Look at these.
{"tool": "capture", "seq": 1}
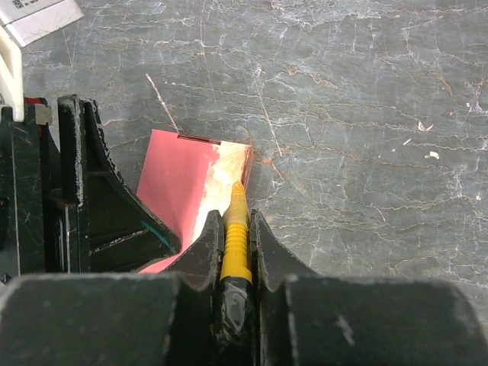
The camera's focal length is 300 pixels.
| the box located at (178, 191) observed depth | 22 cm |
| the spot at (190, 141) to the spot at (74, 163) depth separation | 9 cm |
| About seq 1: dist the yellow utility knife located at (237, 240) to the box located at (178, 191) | 12 cm |
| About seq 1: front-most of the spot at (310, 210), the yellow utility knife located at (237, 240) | the yellow utility knife located at (237, 240) |
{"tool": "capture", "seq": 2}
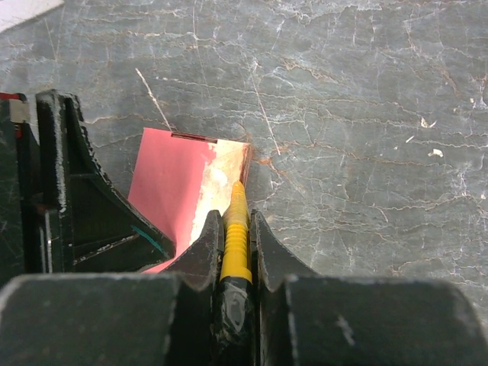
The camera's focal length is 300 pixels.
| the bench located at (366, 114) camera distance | 24 cm |
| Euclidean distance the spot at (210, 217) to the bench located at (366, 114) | 17 cm |
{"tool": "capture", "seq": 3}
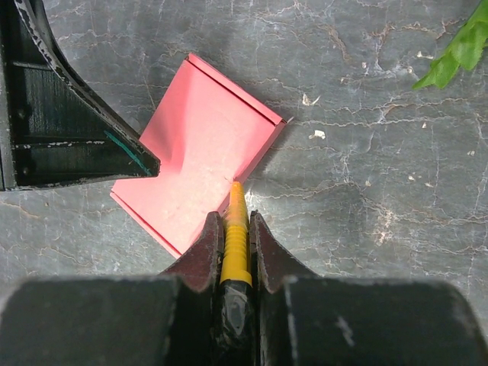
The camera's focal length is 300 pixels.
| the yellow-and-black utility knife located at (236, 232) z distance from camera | 12 cm |
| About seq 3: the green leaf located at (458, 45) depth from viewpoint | 15 cm |
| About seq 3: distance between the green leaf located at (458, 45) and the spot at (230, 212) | 15 cm |
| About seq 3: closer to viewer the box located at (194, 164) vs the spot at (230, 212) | the spot at (230, 212) |
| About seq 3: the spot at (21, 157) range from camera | 15 cm |
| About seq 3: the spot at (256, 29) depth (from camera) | 21 cm |
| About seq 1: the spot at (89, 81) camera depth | 27 cm |
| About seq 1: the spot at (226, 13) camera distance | 27 cm |
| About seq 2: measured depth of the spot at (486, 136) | 23 cm |
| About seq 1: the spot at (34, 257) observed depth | 13 cm |
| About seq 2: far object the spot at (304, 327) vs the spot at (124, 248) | the spot at (124, 248) |
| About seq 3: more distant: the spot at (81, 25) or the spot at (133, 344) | the spot at (81, 25) |
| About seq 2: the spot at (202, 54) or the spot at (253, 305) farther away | the spot at (202, 54) |
